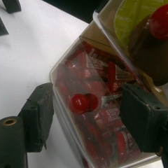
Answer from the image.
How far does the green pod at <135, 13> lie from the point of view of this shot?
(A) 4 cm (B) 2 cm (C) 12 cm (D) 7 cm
C
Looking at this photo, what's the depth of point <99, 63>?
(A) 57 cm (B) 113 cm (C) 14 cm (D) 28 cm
C
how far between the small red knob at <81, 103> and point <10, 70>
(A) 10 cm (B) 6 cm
A
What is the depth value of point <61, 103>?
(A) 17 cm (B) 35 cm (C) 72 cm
A
